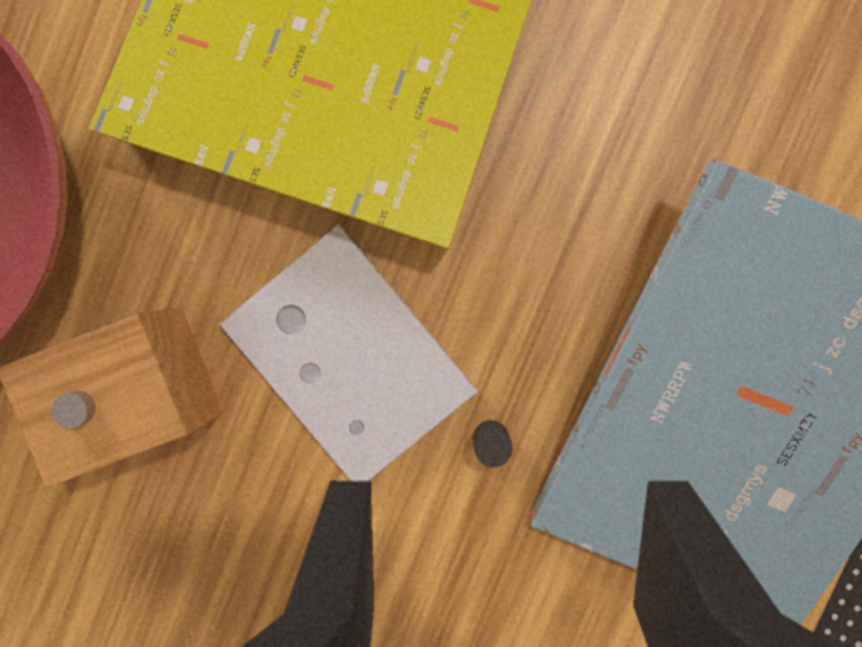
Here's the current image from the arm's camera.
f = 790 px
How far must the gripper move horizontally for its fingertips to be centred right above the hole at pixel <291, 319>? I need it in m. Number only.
0.079
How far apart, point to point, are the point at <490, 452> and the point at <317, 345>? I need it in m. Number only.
0.088
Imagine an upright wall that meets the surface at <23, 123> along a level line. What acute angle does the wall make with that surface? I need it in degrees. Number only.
50
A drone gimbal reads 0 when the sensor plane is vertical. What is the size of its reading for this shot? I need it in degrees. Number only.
86
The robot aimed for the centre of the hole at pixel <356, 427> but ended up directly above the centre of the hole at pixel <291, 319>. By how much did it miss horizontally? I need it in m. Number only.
0.055
